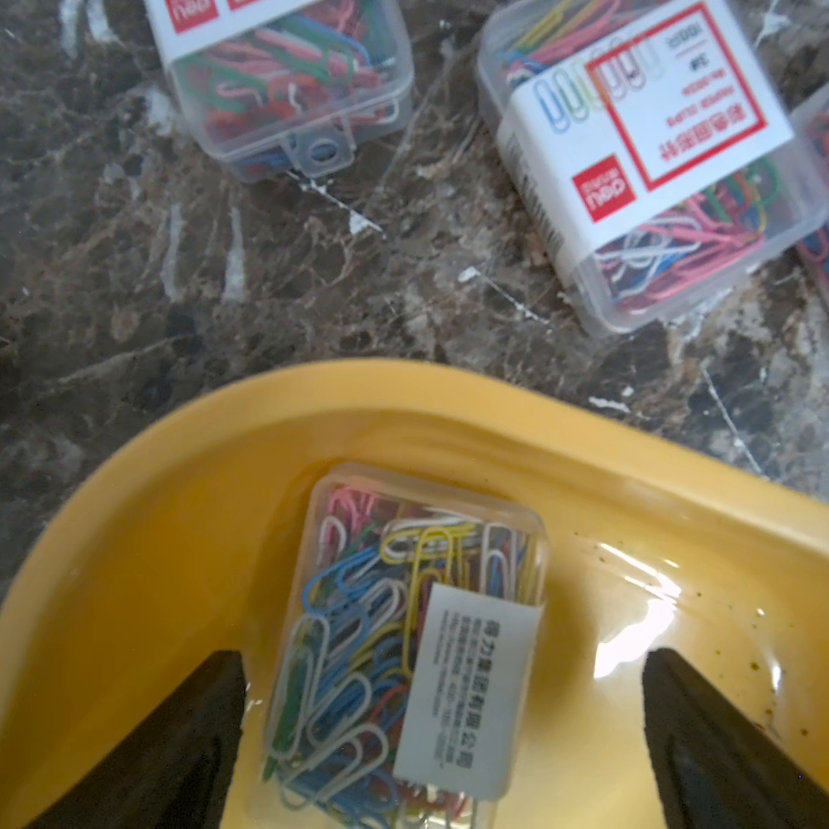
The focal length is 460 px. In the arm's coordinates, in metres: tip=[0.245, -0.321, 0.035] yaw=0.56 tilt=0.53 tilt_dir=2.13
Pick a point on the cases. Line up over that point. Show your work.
Cases: pixel (654, 289)
Going straight down, the gripper lands at: (441, 675)
Offset right in the picture ≈ 0.047 m
Offset up in the picture ≈ 0.075 m
Picture right, in the arm's axes = (cos(yaw), sin(yaw)) = (cos(0.56), sin(0.56)) = (0.847, 0.531)
Picture up, in the arm's axes = (-sin(yaw), cos(yaw)) = (-0.531, 0.847)
Move = offset right · picture right + offset up · picture up = 0.047 · (0.847, 0.531) + 0.075 · (-0.531, 0.847) = (0.000, 0.088) m
Goal = tip + move = (0.245, -0.321) + (0.000, 0.088) = (0.245, -0.233) m
Length of the move = √(0.000² + 0.088²) = 0.088 m
Lined up to begin with (within 0.02 m)? 0.088 ≥ 0.02, so no
